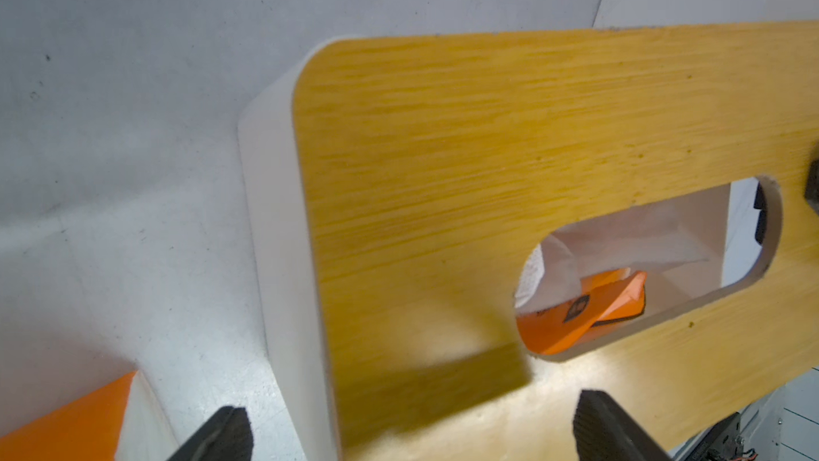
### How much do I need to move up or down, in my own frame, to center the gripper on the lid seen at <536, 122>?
2.5 in up

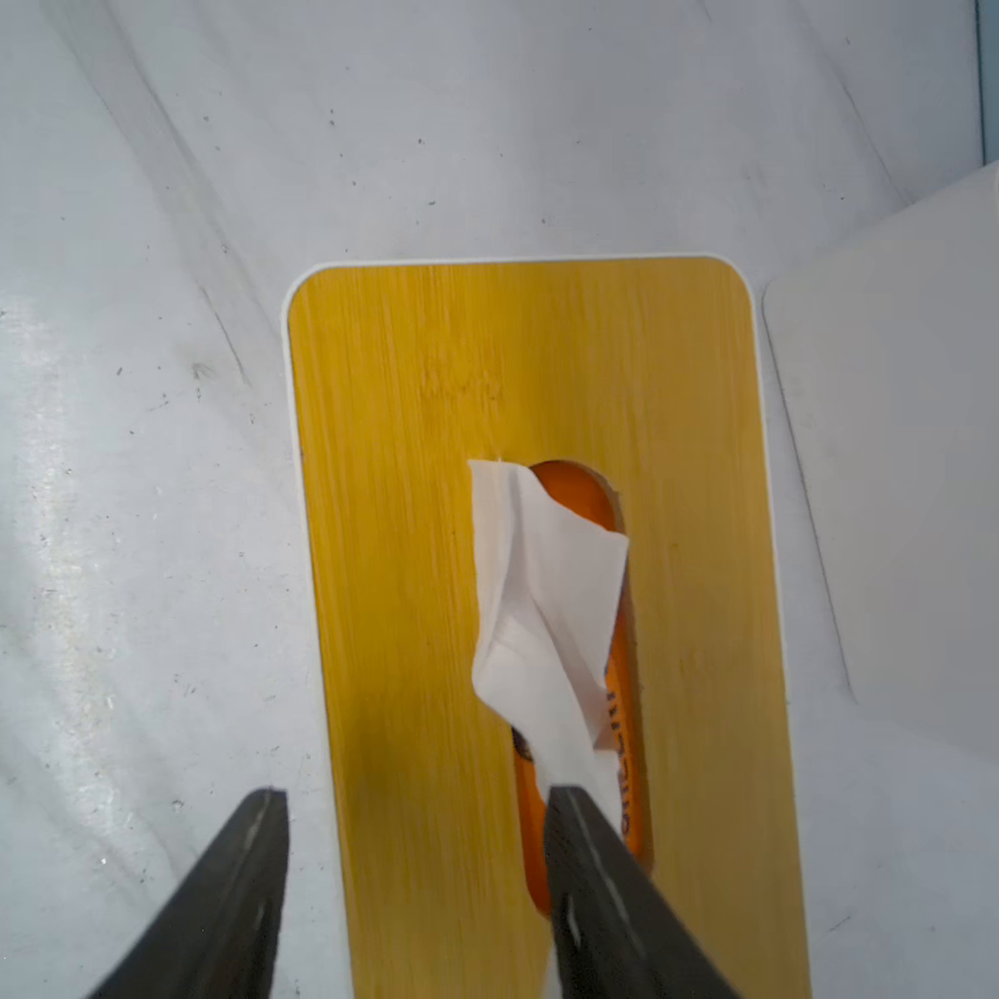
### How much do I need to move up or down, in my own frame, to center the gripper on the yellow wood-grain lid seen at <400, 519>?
1.0 in up

